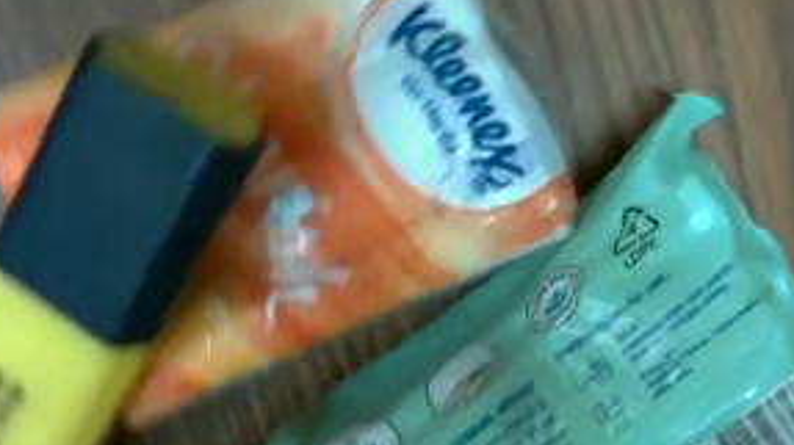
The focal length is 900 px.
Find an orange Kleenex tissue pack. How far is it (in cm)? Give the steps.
Location: (408, 186)
Edges: (216, 1), (361, 321)
Apparent size = √((361 - 216)² + (321 - 1)²) = 351 px
Physical size ≈ 5.1 cm
Depth = focal length · physical size / apparent size = 900 · 5.1 / 351 = 13.1 cm
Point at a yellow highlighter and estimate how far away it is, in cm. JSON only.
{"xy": [150, 142], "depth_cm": 10.7}
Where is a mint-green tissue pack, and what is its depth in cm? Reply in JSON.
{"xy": [604, 415], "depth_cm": 14.8}
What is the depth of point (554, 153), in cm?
13.7
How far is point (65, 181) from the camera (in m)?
0.110
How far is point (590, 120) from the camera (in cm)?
16.4
